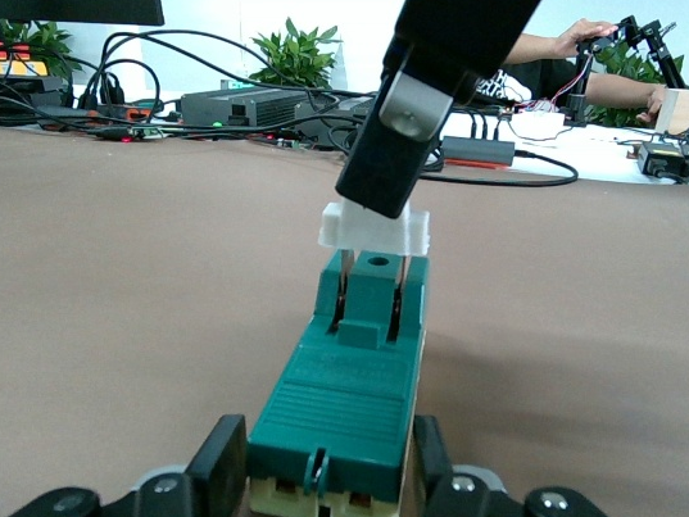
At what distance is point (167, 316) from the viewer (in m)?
0.258

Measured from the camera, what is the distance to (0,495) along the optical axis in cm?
15.4

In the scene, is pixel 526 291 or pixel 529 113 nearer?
pixel 526 291

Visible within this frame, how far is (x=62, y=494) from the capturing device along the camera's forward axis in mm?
108

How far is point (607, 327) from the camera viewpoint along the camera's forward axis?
10.17 inches

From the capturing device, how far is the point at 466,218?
42.2cm

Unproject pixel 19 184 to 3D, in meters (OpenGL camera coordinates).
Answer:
(-0.296, 0.068, -0.469)

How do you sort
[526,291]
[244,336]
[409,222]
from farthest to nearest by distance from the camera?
[526,291] → [244,336] → [409,222]

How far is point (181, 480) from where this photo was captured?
0.381 ft

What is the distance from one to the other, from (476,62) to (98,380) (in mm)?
187

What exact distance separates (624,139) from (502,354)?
0.918m

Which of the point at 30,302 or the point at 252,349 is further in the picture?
the point at 30,302

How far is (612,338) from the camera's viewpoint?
0.249m

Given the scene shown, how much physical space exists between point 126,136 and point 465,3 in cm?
63.4

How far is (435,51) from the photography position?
144 mm

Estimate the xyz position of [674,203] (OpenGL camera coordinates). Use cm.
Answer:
(34.2, 5.7, -49.7)

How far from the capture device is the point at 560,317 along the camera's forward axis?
0.267 metres

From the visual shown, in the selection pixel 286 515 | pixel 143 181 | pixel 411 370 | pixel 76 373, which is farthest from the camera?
pixel 143 181

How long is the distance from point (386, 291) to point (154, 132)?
1.962 feet

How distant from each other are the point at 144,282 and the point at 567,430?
0.766ft

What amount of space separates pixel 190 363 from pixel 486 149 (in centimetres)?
52.0

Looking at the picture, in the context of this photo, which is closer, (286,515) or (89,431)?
(286,515)

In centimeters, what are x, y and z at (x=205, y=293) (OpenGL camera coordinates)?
(-7.7, -2.0, -28.2)
